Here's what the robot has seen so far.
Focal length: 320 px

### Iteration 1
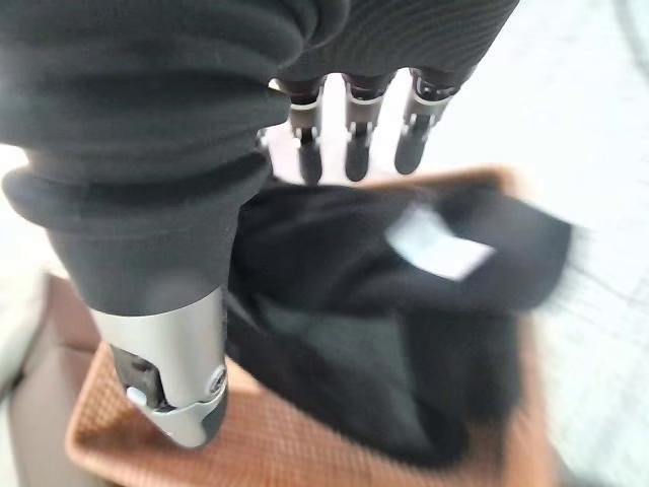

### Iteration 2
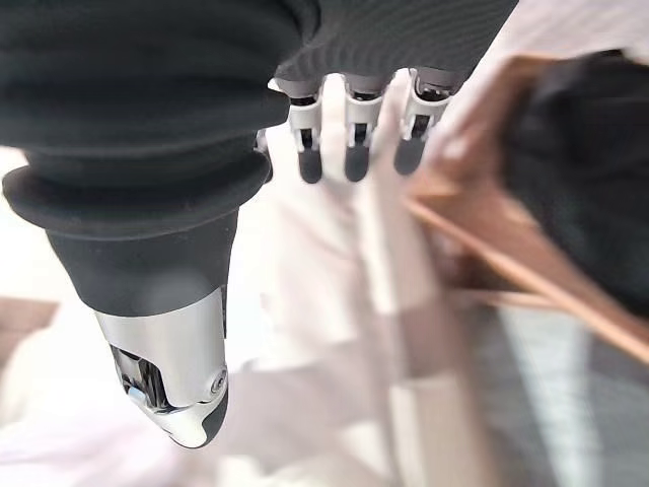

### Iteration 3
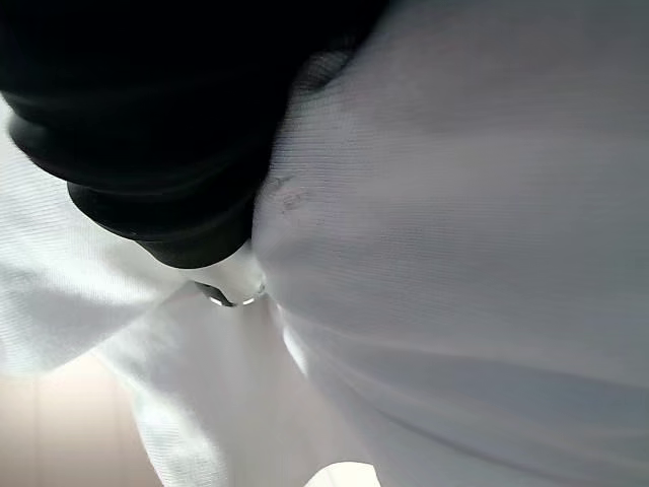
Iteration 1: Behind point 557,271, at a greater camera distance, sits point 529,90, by 0.369 m.
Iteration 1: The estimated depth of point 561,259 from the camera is 0.211 m.
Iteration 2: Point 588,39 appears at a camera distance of 0.666 m.
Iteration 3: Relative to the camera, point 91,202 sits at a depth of 0.063 m.
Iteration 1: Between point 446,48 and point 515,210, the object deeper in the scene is point 515,210.
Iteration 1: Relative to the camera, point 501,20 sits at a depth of 0.078 m.
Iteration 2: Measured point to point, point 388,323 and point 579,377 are 0.327 m apart.
